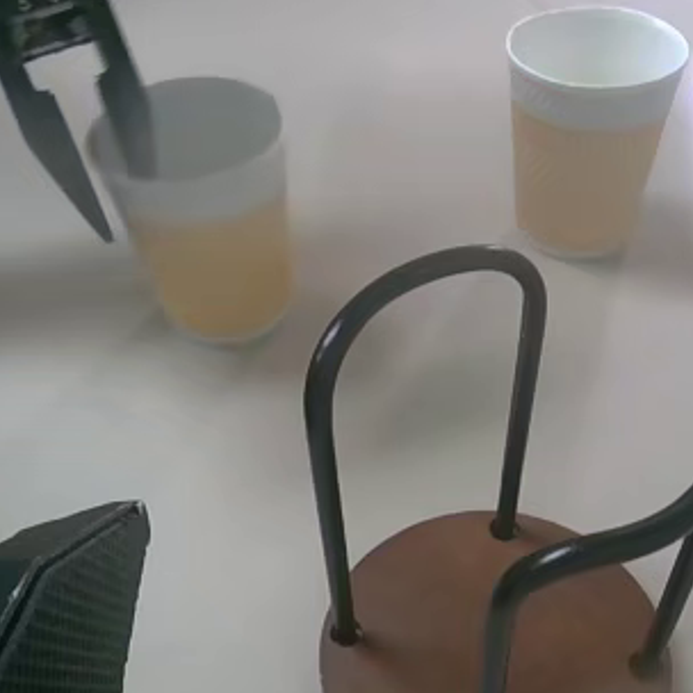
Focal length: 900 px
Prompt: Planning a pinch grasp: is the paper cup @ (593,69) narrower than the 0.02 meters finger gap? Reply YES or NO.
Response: NO

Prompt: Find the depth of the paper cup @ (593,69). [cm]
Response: 38.0 centimeters

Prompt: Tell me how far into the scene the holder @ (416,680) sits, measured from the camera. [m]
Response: 0.265 meters

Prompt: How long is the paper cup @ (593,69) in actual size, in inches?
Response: 4.0 inches

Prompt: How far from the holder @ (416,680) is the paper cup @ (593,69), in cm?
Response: 26.9 centimeters

